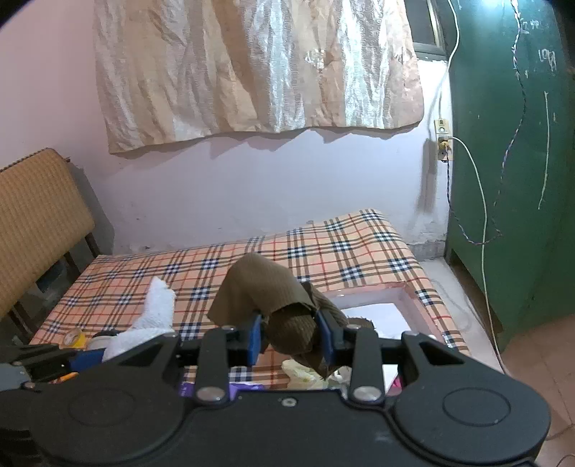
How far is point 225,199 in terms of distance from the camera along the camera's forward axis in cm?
109.6

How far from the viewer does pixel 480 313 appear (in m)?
0.82

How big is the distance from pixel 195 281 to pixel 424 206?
0.99 metres

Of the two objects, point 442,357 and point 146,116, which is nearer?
point 442,357

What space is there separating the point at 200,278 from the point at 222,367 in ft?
1.70

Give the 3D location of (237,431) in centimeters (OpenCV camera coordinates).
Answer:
(-1.1, 3.7, 4.5)

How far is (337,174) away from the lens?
102.3cm

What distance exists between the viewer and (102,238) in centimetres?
121.8

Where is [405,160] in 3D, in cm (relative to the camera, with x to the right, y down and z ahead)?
(47.4, -37.2, 96.9)

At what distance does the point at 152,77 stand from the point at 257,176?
61.7cm

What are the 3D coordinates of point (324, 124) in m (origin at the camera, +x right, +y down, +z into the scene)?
(0.130, -0.469, 0.907)

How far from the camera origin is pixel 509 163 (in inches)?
21.93

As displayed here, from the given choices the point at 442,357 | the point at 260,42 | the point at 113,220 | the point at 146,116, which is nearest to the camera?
the point at 442,357

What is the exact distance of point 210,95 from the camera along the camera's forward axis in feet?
2.79

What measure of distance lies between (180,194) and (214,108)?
1.319ft

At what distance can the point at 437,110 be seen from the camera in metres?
0.85

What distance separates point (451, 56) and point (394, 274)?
0.87 m

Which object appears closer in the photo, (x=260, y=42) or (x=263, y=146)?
(x=260, y=42)

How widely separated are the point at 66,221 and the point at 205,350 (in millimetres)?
1192

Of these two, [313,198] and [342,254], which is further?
[313,198]

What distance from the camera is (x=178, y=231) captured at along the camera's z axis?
1.19 metres

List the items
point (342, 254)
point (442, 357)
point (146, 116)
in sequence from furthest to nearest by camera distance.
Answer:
1. point (146, 116)
2. point (342, 254)
3. point (442, 357)

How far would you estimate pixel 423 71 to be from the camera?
2.527 ft
